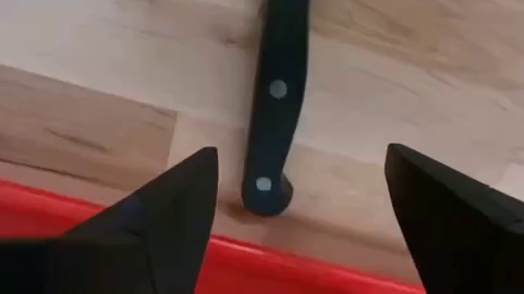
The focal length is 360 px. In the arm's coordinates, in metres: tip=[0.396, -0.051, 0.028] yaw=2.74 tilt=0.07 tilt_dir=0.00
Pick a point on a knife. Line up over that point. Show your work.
Knife: at (283, 75)
Spot straight below the gripper: (301, 128)
Error right in the picture ≈ -0.006 m
Error up in the picture ≈ 0.020 m
Picture right, in the arm's axes = (cos(yaw), sin(yaw)) = (cos(2.74), sin(2.74)) = (-0.920, 0.391)
Picture up, in the arm's axes = (-sin(yaw), cos(yaw)) = (-0.391, -0.920)
Move = error right × picture right + error up × picture up = -0.006 × (-0.920, 0.391) + 0.020 × (-0.391, -0.920) = (-0.002, -0.021) m
New position = tip + move = (0.396, -0.051) + (-0.002, -0.021) = (0.394, -0.072) m
Length of the move = √((-0.002)² + (-0.021)²) = 0.021 m
Lined up before moving (within 0.02 m)? 0.021 ≥ 0.02, so no
